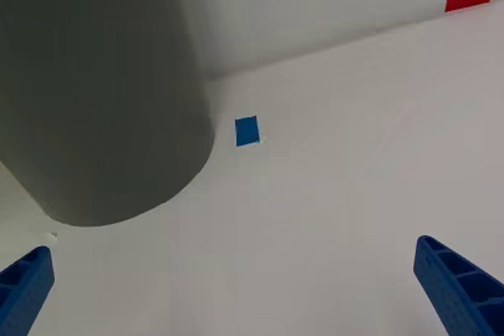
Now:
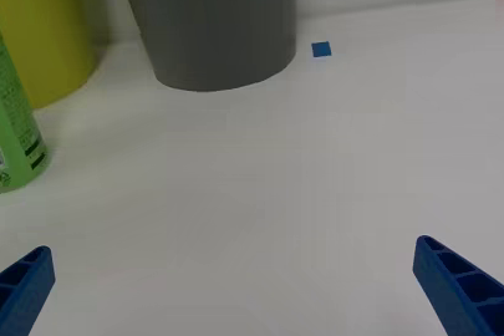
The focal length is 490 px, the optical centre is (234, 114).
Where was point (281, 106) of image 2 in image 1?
[195, 248]
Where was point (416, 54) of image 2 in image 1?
[366, 128]
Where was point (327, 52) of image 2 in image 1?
[254, 137]
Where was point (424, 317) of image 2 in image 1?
out of view
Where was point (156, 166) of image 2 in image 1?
out of view
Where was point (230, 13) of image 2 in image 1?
[104, 133]
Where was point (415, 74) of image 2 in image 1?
[367, 166]
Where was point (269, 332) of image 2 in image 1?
out of view
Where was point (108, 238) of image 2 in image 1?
out of view
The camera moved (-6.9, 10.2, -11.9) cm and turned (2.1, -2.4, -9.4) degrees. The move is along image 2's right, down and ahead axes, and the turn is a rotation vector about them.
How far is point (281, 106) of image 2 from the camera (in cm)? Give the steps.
Same point in image 1: (195, 248)
Lens distortion: small
Corrected for the turn = (195, 248) rotated by (-2.1, 2.4, 9.4) degrees = (192, 260)
Shift in y = 260 − 106 = 154 px
Pixels from centre = 260 − 114 = 146 px
Depth = (focal length × move down − pixels from centre × move ahead) ÷ shift = (490 × 10.2 − 146 × (-11.9)) ÷ 154 = (4998 − (-1737.4)) ÷ 154 = 6735.4 ÷ 154 = 43.7 cm
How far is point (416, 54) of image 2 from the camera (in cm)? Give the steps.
Same point in image 1: (366, 128)
Lens distortion: small
Corrected for the turn = (366, 128) rotated by (-2.1, 2.4, 9.4) degrees = (383, 170)
Shift in y = 170 − 54 = 116 px
Pixels from centre = 170 − 114 = 56 px
Depth = (focal length × move down − pixels from centre × move ahead) ÷ shift = (490 × 10.2 − 56 × (-11.9)) ÷ 116 = (4998 − (-666.4)) ÷ 116 = 5664.4 ÷ 116 = 48.8 cm
